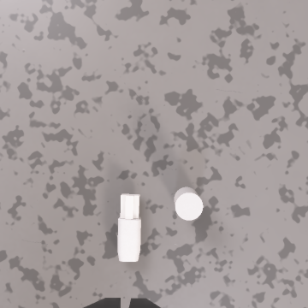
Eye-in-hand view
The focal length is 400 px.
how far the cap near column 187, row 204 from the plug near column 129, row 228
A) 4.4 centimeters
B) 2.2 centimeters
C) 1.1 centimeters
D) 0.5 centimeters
A
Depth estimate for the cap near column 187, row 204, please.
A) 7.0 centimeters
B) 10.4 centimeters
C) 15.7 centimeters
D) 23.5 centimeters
D
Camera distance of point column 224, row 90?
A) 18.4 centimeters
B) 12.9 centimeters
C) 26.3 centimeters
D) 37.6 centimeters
C
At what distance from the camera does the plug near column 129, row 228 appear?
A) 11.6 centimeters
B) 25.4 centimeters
B
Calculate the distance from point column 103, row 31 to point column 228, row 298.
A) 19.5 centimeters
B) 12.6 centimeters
A
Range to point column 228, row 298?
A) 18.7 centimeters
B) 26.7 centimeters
B
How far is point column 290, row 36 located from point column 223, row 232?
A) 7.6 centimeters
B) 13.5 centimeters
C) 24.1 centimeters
B
